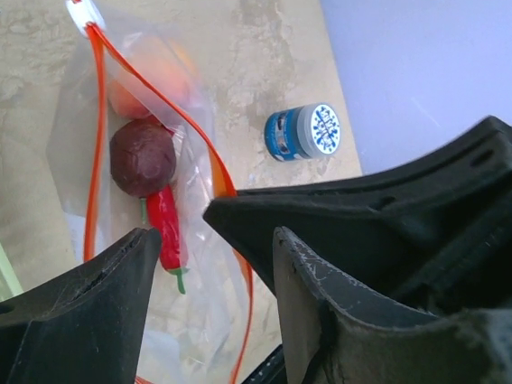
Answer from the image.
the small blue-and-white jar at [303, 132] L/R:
Right
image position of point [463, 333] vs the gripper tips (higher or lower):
Lower
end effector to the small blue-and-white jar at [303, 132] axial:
246 millimetres
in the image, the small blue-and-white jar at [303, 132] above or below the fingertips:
Above
